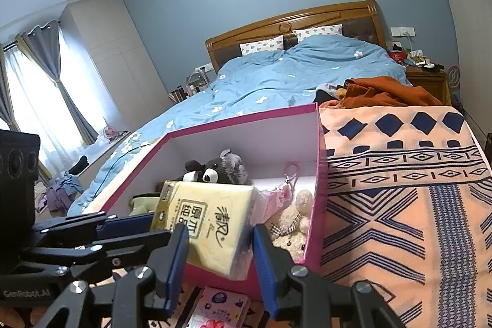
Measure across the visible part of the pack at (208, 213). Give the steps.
Physical size ≈ 5.0 cm
Endpoints: (195, 265), (217, 182)
Size in the image = sqrt((217 - 195)^2 + (265 - 182)^2) = 86 px
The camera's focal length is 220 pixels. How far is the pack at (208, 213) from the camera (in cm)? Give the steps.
Distance = focal length * physical size / size in the image = 220 * 5.0 / 86 = 12.8 cm
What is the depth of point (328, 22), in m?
1.36
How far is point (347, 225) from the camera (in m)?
0.23
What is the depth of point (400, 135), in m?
0.29
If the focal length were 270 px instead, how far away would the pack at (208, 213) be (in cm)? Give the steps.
Distance = focal length * physical size / size in the image = 270 * 5.0 / 86 = 15.7 cm
